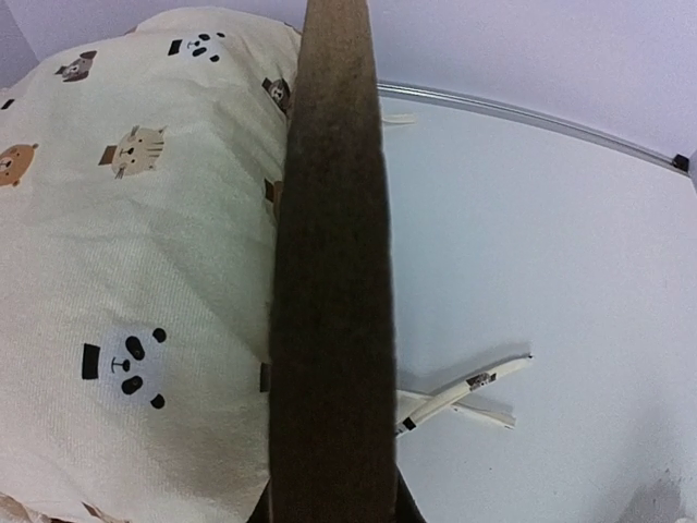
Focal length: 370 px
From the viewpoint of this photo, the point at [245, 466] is 112 mm away.
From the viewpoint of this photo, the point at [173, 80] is 159 mm away.
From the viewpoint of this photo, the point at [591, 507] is 226 mm away.
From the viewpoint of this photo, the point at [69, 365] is 100 mm away.
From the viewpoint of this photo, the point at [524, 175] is 381 mm away.
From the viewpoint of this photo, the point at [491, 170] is 382 mm away.
